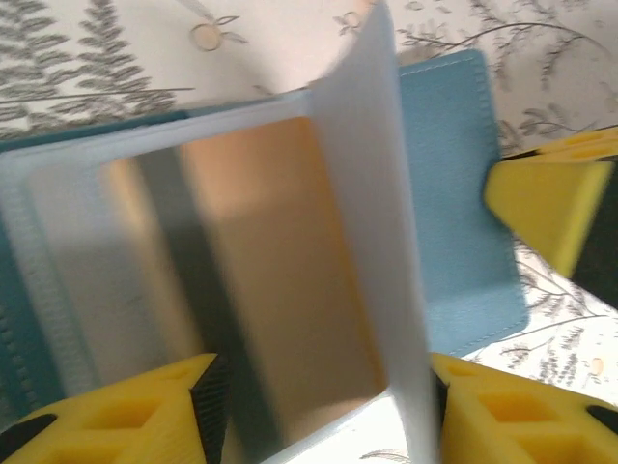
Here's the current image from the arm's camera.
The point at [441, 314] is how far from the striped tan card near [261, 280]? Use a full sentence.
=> A string stretched from the striped tan card near [261, 280] to the point at [441, 314] would measure 0.064 m.
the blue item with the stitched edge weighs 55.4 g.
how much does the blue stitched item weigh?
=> 55.4 g
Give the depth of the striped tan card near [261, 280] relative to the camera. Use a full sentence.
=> In camera coordinates, the striped tan card near [261, 280] has a depth of 0.114 m.
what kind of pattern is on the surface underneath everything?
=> ferns, leafy sprigs and branches
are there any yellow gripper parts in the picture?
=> yes, there are yellow gripper parts along the bottom and right.
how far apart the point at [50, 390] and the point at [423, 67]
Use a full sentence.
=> The point at [50, 390] and the point at [423, 67] sit about 0.140 m from each other.
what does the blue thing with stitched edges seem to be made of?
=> it looks like leather or faux leather.
